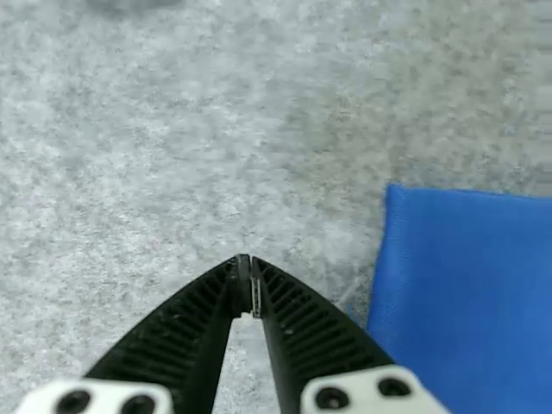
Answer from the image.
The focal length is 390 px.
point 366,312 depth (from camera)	175 mm.
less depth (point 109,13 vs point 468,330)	Point 109,13.
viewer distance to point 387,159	154 mm.
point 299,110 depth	148 mm.
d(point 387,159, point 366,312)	69 mm.
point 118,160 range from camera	154 mm.
